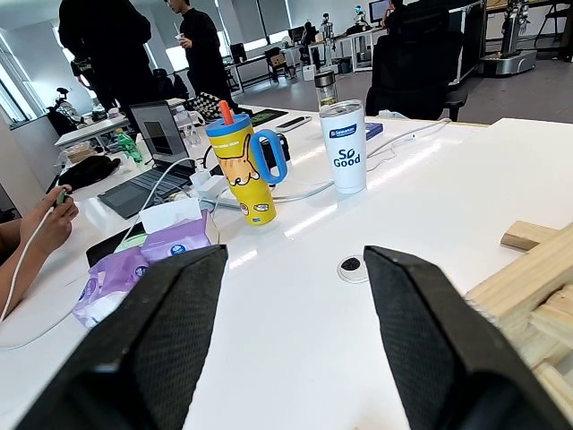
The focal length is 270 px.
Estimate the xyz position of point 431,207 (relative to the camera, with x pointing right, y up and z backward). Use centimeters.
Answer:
(24.7, 4.8, -48.0)

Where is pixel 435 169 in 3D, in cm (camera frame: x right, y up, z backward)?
(30.5, 13.8, -57.9)

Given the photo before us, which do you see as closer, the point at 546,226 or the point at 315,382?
the point at 315,382

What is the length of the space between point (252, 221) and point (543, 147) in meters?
0.612

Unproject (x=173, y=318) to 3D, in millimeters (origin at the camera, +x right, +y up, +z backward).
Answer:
(-28, -20, -64)

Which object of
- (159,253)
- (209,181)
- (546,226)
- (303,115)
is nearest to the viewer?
(546,226)

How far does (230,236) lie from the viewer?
0.573 metres

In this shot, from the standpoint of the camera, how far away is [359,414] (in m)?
0.257

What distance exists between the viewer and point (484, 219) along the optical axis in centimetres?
42.5

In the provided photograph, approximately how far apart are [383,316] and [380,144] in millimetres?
754

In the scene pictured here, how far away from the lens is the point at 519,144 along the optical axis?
572 mm

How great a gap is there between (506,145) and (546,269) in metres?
0.546

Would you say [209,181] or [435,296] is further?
[209,181]

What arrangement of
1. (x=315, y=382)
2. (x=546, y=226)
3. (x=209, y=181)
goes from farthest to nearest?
(x=209, y=181), (x=546, y=226), (x=315, y=382)

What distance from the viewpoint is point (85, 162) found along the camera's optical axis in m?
1.162

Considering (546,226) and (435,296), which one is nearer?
(435,296)

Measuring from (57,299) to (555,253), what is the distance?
2.434 feet

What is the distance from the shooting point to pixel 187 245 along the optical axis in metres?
0.496

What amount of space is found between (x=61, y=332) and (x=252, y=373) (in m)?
0.367

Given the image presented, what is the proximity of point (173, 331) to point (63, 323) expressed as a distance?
56.8 cm

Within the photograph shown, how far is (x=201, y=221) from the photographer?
516mm

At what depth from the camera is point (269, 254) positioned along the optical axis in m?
0.488

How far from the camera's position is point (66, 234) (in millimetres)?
632
